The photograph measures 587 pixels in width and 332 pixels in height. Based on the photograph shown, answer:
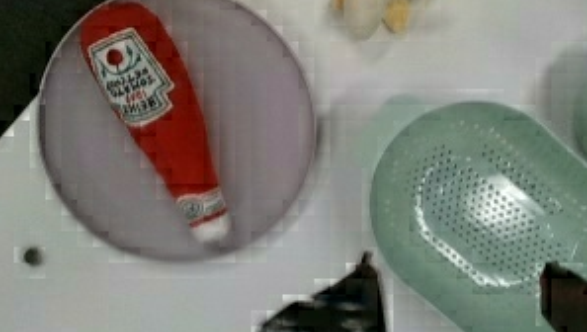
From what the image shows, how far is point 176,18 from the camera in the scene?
562 mm

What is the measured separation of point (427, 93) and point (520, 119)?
95mm

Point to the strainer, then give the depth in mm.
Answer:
(512, 234), 523 mm

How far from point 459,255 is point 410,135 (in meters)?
0.115

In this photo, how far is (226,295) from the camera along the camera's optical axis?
0.574 metres

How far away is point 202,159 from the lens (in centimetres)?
51.9

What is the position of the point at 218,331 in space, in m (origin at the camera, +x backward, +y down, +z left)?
(-0.574, 0.154, 0.069)

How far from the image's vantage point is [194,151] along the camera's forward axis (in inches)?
20.35

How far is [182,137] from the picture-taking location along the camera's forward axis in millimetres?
515

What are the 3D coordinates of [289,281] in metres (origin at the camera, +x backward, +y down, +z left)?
(-0.571, 0.108, 0.004)

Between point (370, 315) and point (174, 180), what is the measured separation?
1.328 ft

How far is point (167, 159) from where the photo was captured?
1.680 feet

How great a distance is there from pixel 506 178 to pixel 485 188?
21 millimetres

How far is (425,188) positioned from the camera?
20.88 inches

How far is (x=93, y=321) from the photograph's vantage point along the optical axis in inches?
22.99
